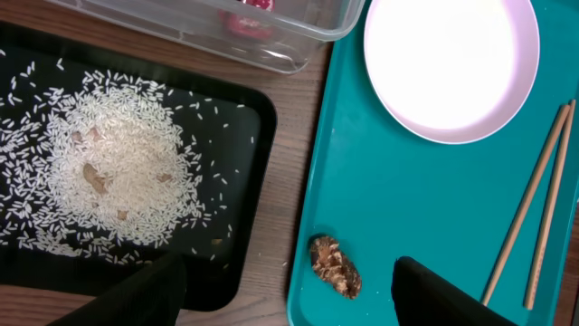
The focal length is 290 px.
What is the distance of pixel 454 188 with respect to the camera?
31.2 centimetres

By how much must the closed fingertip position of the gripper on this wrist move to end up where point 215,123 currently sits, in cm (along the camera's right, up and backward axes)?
(-6.7, 7.0, -17.2)

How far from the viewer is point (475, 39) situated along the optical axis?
11.91 inches

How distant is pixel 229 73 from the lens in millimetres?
269

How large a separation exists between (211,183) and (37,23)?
0.194m

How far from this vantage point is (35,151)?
24.4 centimetres

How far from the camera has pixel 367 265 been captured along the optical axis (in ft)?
0.985

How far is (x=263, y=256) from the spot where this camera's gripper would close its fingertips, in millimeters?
199

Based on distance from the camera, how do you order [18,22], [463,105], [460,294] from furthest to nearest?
[463,105]
[18,22]
[460,294]

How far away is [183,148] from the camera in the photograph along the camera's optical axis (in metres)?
0.263

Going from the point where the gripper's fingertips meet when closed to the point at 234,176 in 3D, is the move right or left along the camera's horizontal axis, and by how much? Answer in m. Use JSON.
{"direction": "left", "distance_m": 0.051}

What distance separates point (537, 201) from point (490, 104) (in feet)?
0.424

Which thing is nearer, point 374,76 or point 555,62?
point 374,76

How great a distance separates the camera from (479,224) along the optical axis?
1.049ft

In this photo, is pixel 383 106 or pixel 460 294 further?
pixel 383 106

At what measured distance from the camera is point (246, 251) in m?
0.281

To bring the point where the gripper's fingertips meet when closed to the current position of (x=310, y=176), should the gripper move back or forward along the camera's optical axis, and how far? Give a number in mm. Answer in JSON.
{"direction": "forward", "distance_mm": 181}

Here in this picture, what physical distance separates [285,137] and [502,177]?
0.804 ft

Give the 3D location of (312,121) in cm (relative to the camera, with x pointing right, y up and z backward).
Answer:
(2.1, 4.1, -28.4)

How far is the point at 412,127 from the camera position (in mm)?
287

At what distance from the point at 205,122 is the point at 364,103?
0.153m

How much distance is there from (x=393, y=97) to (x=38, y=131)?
31.9cm

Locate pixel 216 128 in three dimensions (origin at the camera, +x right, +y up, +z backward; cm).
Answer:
(-6.7, 3.3, -26.7)

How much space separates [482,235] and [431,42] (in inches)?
8.48

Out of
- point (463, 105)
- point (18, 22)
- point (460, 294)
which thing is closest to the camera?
point (460, 294)

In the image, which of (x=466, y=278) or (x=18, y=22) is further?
(x=466, y=278)

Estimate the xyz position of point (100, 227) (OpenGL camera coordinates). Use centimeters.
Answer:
(-16.6, -5.6, -25.6)
